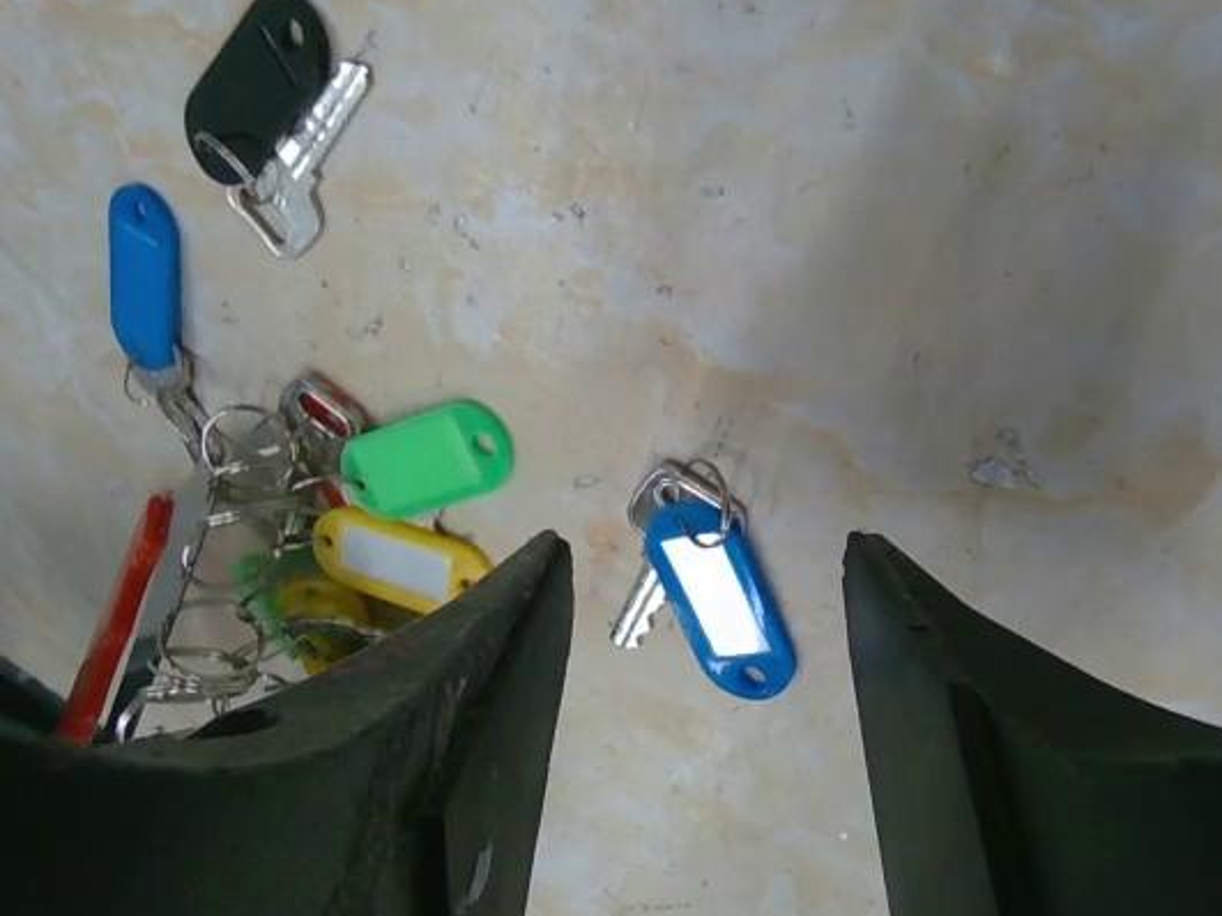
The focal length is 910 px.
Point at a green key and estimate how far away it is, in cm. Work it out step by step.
Pixel: (443, 456)
Endpoints: (414, 417), (443, 504)
Apparent span = sqrt((443 - 414)**2 + (504 - 417)**2) = 92 px
True span ~ 2.1 cm
Depth = focal length * true span / apparent span = 910 * 2.1 / 92 = 20.8 cm
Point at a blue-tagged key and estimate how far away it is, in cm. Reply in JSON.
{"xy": [714, 578], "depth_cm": 18.6}
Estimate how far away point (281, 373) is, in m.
0.222
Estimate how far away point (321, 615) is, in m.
0.224
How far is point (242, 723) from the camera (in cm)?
7.1
